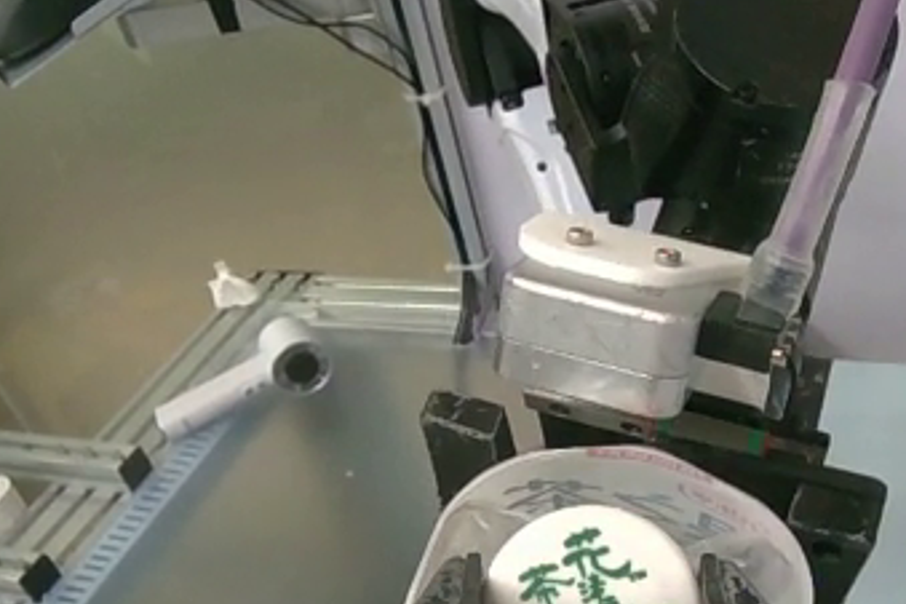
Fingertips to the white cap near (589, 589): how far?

roughly 1.8 centimetres

